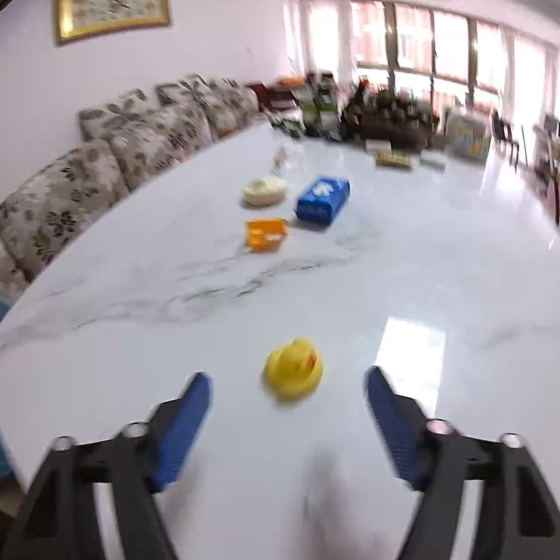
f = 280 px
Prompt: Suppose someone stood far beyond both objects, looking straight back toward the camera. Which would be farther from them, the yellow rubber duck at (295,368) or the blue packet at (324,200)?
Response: the yellow rubber duck

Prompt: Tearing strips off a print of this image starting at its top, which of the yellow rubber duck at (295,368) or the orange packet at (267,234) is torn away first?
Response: the orange packet

